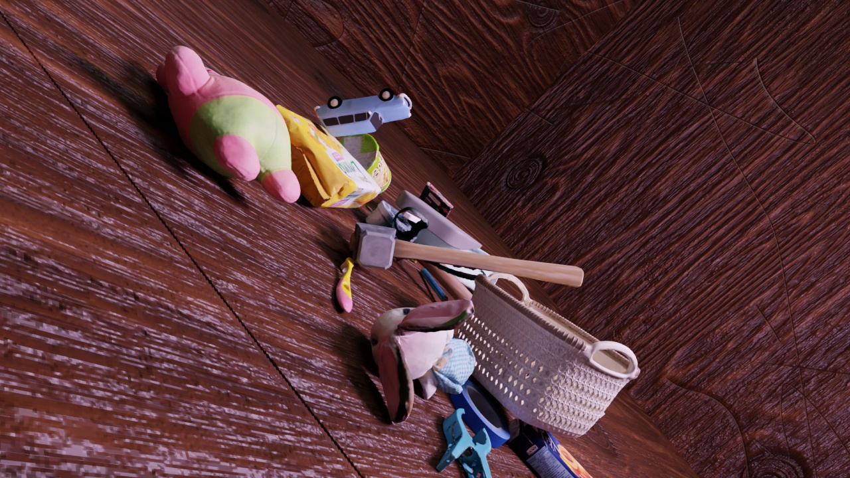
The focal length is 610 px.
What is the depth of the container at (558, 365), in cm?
83.2
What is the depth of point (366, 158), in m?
1.131
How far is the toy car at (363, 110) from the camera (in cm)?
96.8
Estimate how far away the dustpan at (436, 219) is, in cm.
114.1
